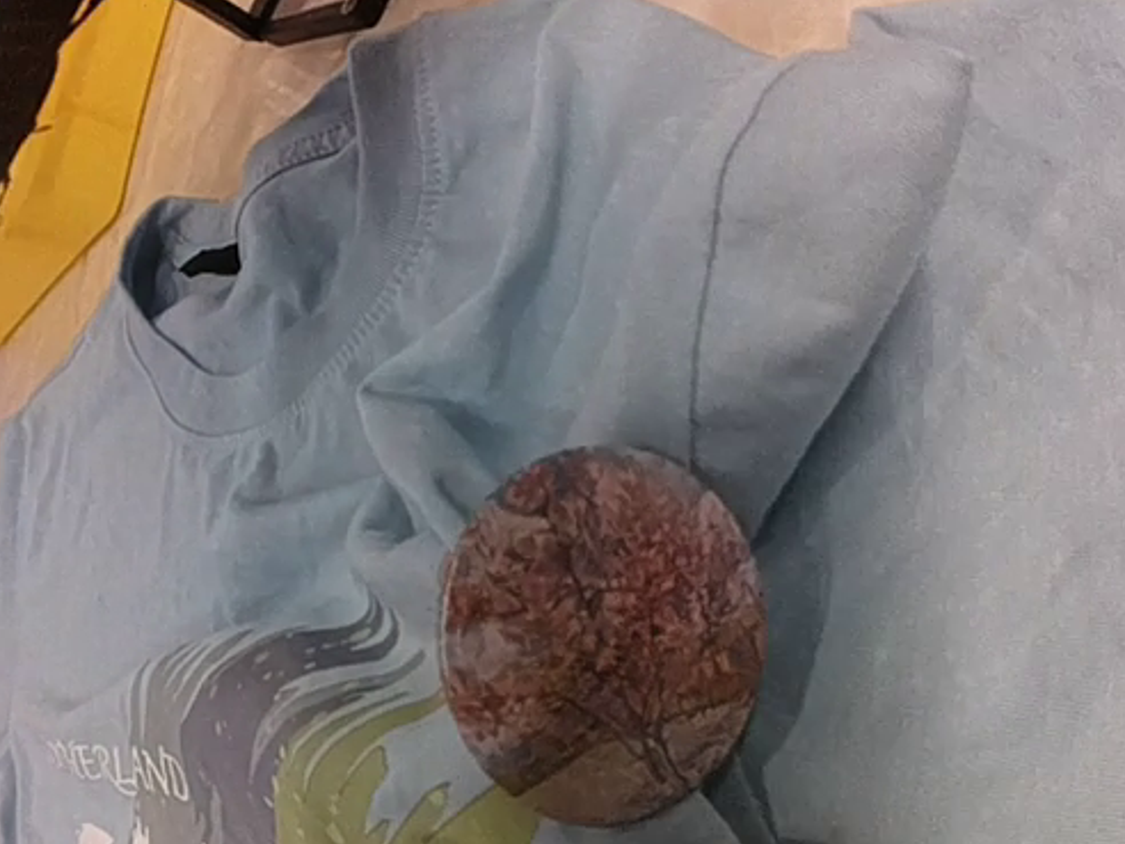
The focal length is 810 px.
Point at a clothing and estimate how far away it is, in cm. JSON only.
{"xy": [499, 232], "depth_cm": 15.4}
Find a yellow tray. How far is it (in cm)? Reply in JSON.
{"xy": [69, 174], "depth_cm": 32.7}
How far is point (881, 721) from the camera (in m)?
0.096
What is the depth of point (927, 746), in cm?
9.1
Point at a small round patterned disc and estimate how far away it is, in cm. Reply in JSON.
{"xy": [602, 593], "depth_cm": 9.1}
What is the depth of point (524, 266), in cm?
14.5
